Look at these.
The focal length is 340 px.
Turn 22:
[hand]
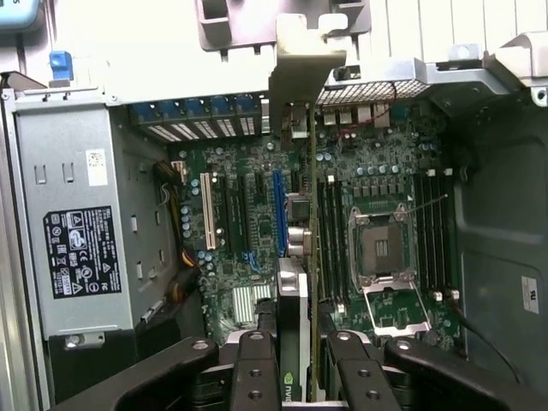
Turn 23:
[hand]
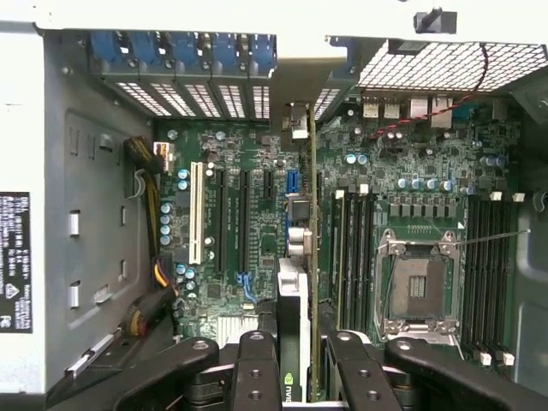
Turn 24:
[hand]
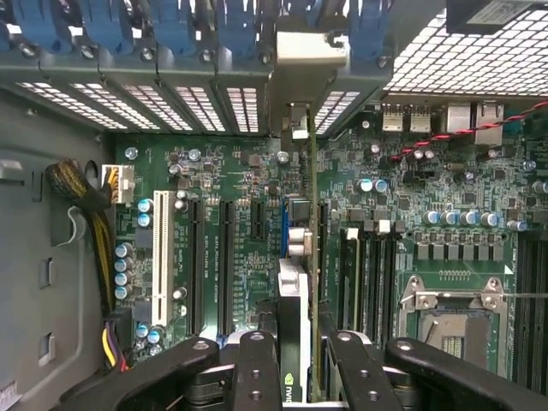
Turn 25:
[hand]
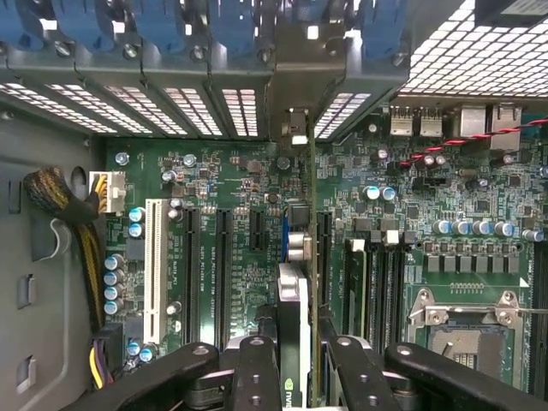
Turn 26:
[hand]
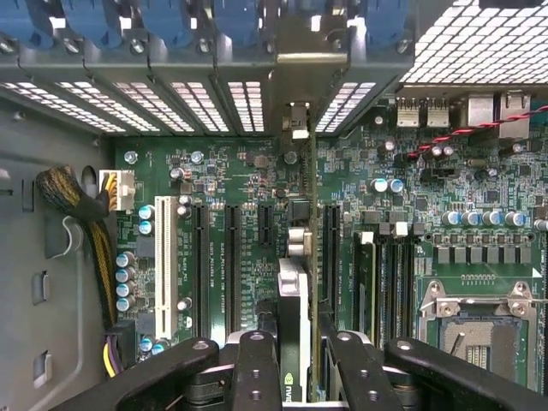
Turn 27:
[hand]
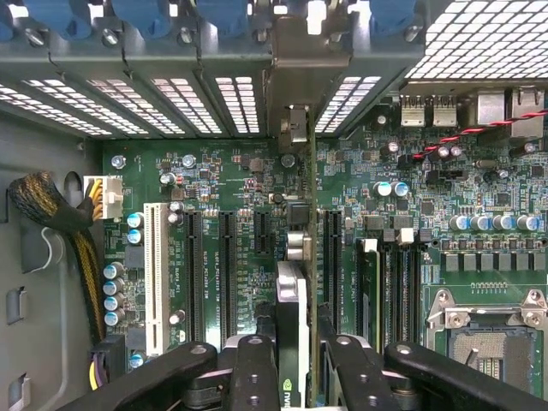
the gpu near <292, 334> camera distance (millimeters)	126
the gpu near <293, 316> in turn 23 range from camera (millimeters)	126
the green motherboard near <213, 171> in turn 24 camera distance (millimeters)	224
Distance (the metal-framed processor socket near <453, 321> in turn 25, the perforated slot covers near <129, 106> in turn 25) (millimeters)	222
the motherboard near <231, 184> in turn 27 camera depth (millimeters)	199
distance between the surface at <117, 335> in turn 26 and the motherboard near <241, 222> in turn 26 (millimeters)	97
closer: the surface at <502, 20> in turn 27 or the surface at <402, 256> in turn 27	surface at <502, 20> in turn 27
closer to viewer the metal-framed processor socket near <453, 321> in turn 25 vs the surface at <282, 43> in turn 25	surface at <282, 43> in turn 25
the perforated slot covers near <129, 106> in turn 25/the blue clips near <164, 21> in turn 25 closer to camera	blue clips
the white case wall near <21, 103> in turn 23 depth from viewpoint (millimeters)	147
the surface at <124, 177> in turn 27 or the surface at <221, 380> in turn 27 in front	surface at <221, 380> in turn 27
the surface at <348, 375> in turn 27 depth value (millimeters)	85
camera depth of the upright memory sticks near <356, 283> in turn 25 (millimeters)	196
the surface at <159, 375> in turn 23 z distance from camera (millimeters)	85
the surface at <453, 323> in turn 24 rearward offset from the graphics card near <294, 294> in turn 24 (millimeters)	101
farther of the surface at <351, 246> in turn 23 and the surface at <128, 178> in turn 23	surface at <351, 246> in turn 23
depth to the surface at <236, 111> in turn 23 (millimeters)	263
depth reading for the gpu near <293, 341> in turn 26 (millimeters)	131
